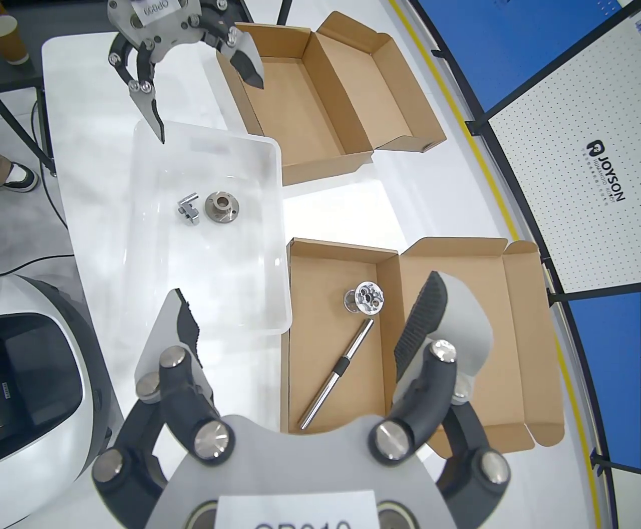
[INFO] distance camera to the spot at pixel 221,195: 40.3 cm
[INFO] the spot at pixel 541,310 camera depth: 41.4 cm
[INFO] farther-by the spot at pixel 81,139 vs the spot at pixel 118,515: 29.9 cm
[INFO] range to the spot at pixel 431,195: 147.3 cm
